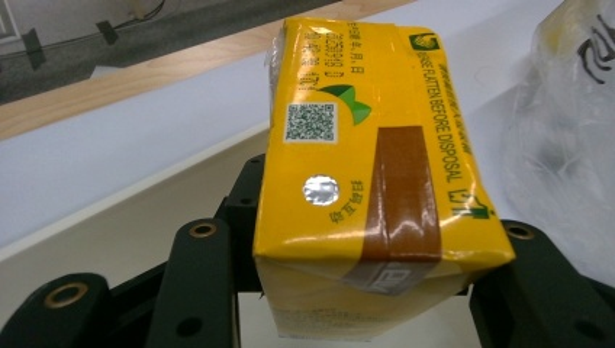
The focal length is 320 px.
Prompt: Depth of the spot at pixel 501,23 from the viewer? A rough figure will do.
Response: ~35 cm.

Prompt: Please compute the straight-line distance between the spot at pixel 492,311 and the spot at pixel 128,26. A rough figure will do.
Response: ~157 cm.

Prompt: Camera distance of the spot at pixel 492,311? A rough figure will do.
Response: ~7 cm.

